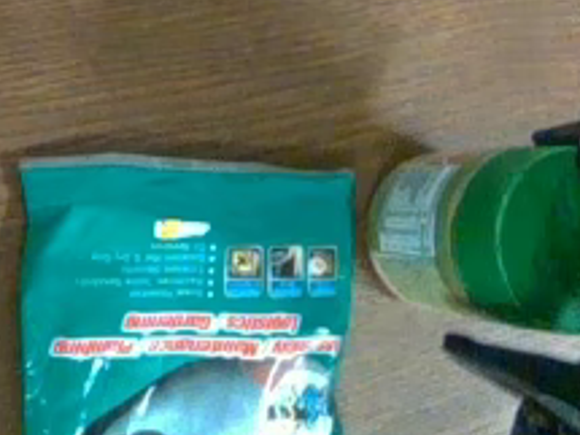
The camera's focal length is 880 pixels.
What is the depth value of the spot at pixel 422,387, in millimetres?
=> I'd say 413 mm.
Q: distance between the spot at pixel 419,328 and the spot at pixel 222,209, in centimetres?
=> About 11.4 cm, straight-line.
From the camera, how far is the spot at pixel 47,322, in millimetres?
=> Depth: 324 mm.
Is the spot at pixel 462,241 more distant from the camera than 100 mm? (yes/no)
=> Yes.
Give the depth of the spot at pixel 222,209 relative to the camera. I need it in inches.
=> That's 13.8 in.
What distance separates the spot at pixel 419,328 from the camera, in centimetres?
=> It's 41.2 cm away.
